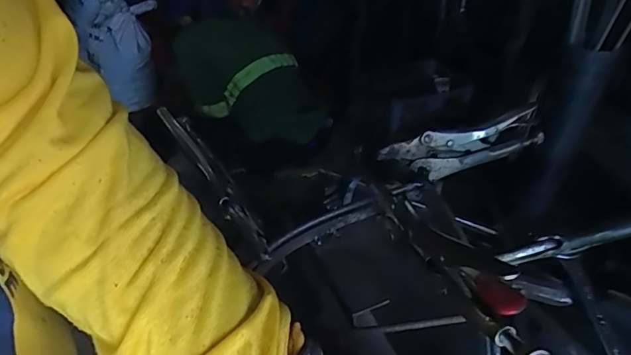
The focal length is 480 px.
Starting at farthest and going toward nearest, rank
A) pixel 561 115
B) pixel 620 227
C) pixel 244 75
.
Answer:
1. pixel 244 75
2. pixel 561 115
3. pixel 620 227

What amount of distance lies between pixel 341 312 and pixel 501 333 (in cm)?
14.3

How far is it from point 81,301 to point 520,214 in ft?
1.722

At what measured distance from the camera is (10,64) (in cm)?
21.7

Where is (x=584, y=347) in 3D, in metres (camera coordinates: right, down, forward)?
(0.228, 0.144, 0.405)

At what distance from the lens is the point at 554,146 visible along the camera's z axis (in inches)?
19.31

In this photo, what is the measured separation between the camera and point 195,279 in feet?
0.769

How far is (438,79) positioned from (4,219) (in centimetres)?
203.6

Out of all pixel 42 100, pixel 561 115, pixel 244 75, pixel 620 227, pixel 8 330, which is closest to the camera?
pixel 42 100

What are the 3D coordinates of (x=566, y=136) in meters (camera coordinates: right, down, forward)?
(0.249, -0.040, 0.475)

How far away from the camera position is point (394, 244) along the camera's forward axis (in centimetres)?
34.3

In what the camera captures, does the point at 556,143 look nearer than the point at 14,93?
No

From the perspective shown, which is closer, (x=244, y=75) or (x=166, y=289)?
(x=166, y=289)

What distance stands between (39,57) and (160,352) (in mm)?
151

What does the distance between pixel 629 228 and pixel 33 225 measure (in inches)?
15.22

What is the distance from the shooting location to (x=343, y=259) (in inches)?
14.06

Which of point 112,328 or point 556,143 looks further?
point 556,143

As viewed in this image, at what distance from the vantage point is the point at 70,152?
22.2cm

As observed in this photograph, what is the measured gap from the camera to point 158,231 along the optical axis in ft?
0.768

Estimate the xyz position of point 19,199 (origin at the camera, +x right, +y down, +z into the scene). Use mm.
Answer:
(-136, 10, 221)

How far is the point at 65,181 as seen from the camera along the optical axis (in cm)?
22.1

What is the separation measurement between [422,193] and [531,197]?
27.1 centimetres

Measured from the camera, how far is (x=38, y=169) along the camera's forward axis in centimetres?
21.8
